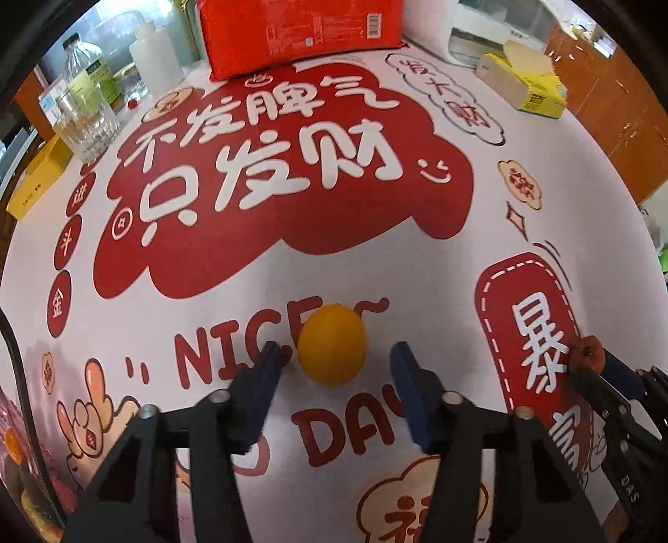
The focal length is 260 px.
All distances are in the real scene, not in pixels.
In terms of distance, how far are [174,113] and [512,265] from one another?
14.19 inches

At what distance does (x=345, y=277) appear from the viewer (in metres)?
0.140

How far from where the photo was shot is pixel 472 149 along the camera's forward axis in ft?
0.594

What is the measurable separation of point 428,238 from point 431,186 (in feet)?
0.145

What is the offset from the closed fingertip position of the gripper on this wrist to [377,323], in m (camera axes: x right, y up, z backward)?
(0.024, 0.014, -0.002)

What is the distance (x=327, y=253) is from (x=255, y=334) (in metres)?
0.060

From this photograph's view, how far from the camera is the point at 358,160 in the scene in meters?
0.170

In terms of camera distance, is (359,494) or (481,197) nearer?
(359,494)

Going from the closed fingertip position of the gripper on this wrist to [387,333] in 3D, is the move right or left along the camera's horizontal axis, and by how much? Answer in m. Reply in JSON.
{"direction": "right", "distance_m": 0.029}

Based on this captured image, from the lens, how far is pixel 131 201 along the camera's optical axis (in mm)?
162

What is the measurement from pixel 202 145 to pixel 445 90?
0.272 m

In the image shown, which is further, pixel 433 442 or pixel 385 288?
pixel 385 288

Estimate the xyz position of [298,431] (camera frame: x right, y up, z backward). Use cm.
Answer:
(-1.7, -7.5, -11.4)

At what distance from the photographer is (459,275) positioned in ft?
0.464

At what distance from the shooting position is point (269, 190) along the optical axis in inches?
6.30

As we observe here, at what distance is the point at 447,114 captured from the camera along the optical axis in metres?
0.198

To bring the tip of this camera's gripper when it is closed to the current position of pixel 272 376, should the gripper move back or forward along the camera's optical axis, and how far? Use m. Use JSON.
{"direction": "back", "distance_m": 0.032}

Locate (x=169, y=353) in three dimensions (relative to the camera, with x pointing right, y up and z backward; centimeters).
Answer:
(-9.5, -4.1, -12.4)

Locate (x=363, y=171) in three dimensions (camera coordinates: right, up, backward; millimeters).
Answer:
(21, 77, -166)

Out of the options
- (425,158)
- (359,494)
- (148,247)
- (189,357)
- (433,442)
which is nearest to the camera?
(433,442)

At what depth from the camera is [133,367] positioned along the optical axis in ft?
0.393

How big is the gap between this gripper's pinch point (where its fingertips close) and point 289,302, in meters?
0.034

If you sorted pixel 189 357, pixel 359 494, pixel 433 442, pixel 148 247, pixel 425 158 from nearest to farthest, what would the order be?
1. pixel 433 442
2. pixel 359 494
3. pixel 189 357
4. pixel 148 247
5. pixel 425 158

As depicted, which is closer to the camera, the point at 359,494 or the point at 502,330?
the point at 359,494

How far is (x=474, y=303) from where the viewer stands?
136 millimetres

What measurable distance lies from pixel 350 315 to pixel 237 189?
0.119m

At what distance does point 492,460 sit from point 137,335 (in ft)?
0.765
